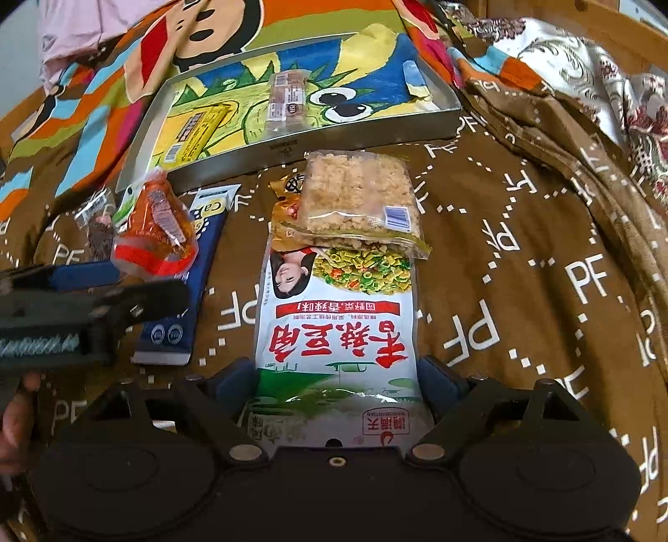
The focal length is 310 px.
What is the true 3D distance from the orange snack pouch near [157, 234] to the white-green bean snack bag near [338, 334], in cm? 15.4 centimetres
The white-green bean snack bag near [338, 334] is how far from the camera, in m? 0.148 metres
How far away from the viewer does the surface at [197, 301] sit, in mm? 184 millimetres
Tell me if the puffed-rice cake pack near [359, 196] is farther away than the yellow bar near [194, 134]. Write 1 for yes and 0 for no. 0
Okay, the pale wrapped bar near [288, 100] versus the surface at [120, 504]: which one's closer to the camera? the surface at [120, 504]
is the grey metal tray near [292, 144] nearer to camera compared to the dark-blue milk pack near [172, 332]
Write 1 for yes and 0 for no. 0
